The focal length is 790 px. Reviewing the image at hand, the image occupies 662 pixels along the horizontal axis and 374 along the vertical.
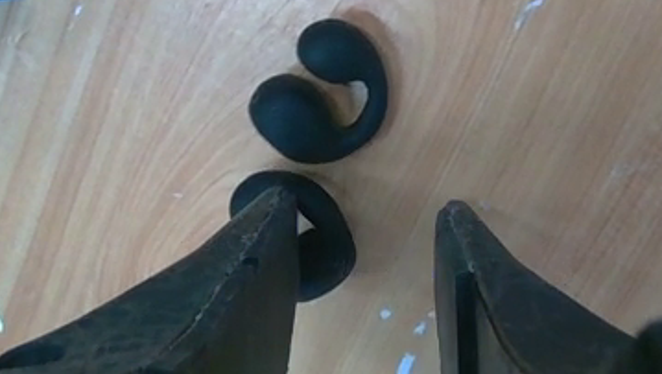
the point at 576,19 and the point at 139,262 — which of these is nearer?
the point at 576,19

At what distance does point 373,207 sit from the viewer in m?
0.158

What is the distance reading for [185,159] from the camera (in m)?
0.167

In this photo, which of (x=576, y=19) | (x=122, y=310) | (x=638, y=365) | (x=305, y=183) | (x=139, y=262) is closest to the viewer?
(x=638, y=365)

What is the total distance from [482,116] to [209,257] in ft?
0.193

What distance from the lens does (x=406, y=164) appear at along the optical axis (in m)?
0.153

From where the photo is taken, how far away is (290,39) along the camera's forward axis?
15.2 cm

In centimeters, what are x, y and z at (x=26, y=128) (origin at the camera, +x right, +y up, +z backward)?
(-6.5, 1.3, -17.6)

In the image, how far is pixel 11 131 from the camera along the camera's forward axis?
177mm

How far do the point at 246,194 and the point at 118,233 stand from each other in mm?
34

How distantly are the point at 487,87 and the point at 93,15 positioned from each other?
3.18 inches

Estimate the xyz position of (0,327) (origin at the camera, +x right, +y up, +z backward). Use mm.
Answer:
(-77, -33, -197)

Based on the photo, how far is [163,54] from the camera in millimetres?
160

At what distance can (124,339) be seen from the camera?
8.7 centimetres

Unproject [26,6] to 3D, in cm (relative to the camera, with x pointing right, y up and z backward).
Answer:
(-6.2, 3.8, -16.6)

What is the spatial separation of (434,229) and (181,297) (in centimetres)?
6.7

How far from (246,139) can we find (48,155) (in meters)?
0.047

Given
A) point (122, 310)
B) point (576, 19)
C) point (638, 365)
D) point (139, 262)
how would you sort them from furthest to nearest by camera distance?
point (139, 262), point (576, 19), point (122, 310), point (638, 365)

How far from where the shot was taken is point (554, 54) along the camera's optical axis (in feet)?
0.453

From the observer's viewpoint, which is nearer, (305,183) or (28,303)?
(305,183)

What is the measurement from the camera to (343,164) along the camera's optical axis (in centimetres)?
15.7

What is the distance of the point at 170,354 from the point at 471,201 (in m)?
0.084

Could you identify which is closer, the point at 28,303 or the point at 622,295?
the point at 622,295
